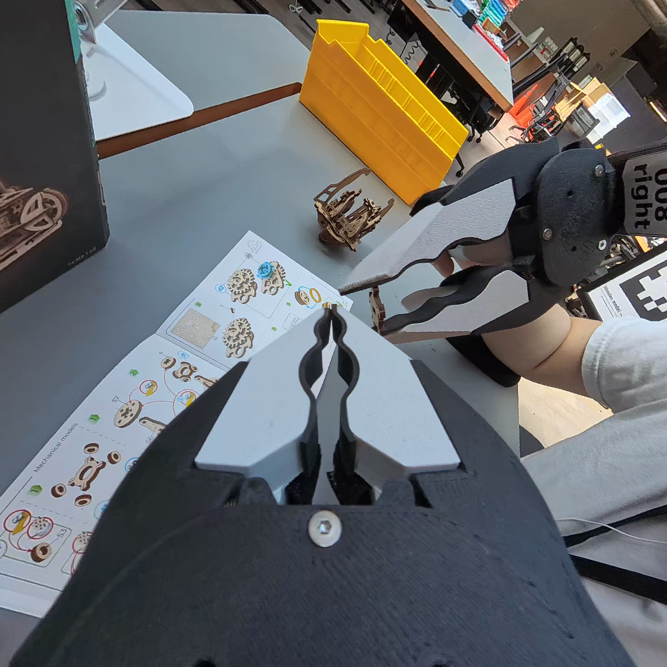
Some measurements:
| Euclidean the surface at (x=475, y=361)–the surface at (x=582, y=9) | 8028 mm. |
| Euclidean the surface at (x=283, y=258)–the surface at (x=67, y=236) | 179 mm. |
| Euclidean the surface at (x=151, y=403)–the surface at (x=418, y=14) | 1810 mm. |
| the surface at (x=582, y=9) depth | 4706 mm. |
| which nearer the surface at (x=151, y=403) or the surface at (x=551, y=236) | The surface at (x=551, y=236). |
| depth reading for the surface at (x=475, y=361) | 410 mm. |
